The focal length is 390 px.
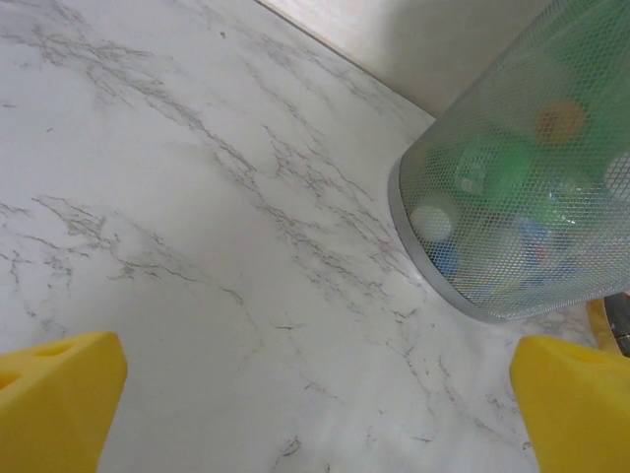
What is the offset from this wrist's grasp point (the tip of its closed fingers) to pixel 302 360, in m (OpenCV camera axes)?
(-0.008, 0.053, 0.158)

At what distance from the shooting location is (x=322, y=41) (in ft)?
1.55

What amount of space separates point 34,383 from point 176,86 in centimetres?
28.8

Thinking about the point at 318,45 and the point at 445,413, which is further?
the point at 318,45

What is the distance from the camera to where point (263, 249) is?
0.910 feet

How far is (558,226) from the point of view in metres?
0.26

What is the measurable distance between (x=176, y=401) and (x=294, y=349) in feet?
0.26

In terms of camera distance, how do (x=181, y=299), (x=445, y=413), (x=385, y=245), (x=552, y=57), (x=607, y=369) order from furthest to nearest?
(x=385, y=245)
(x=445, y=413)
(x=552, y=57)
(x=181, y=299)
(x=607, y=369)

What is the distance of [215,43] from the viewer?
0.36 metres

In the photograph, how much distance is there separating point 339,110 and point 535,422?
37.1cm

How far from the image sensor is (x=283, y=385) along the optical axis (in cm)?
23.8

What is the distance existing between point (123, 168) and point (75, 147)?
30mm

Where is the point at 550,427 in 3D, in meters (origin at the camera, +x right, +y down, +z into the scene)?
(0.050, 0.041, 0.081)

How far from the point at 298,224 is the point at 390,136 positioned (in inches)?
7.86

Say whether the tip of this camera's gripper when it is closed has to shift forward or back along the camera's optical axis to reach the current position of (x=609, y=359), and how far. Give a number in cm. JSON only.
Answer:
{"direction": "back", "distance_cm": 1.7}

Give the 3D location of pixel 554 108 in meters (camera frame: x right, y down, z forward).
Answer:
(0.156, -0.082, 0.247)

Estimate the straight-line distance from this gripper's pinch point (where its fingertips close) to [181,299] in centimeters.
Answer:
15.7

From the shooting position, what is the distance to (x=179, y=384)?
0.21 meters

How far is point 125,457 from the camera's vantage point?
18.1 centimetres

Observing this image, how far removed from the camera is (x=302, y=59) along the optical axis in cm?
42.4

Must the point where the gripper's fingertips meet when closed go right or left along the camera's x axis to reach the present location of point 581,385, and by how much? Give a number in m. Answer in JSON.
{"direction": "right", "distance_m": 0.049}

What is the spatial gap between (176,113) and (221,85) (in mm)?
62

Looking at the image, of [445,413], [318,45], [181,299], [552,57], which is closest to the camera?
[181,299]

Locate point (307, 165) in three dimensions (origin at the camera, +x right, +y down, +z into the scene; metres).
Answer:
(-0.005, -0.062, 0.345)

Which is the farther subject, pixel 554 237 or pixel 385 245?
pixel 385 245

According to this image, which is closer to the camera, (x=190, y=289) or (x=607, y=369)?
(x=607, y=369)

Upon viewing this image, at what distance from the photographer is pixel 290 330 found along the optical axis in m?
0.26
